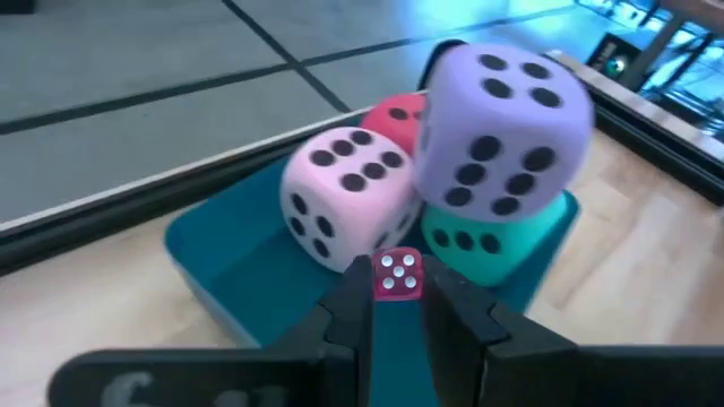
required jaw opening for the purple die at (503, 140) = 8.5 centimeters
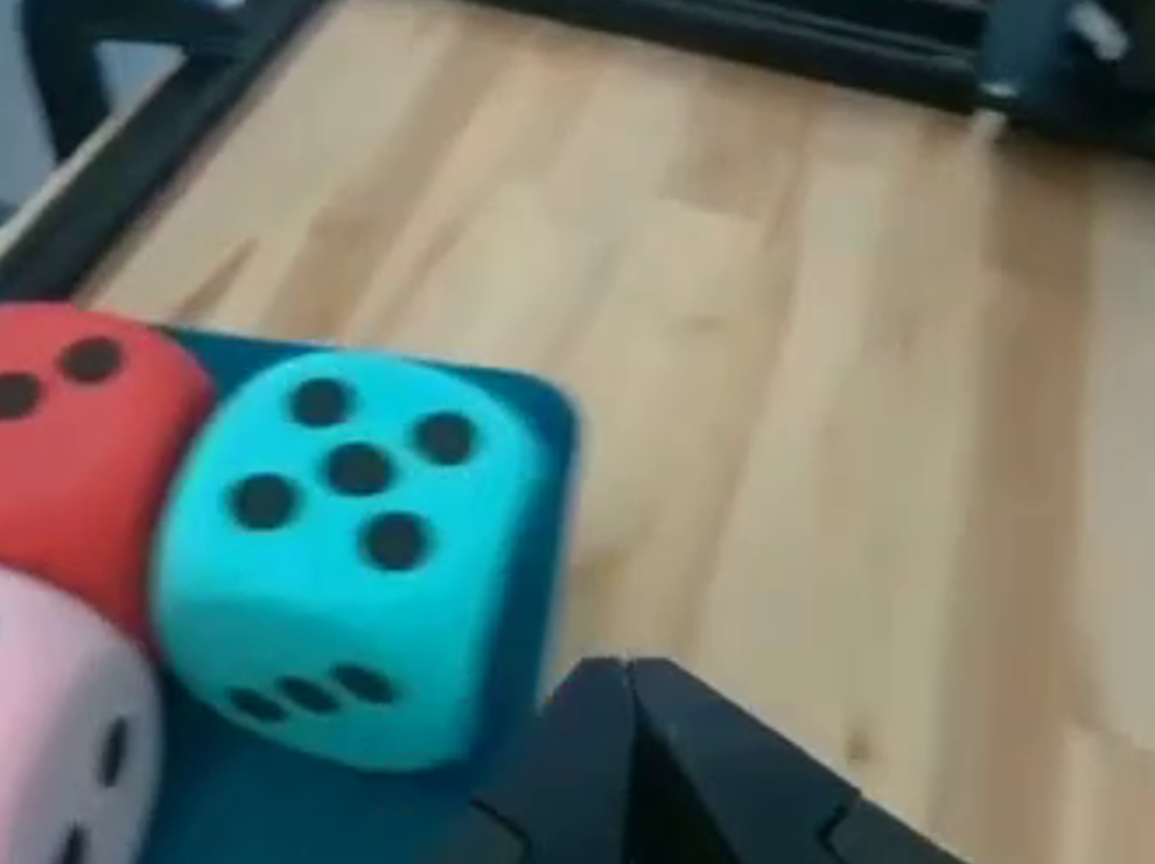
required jaw opening for the turquoise die at (358, 480) = 7.9 centimeters
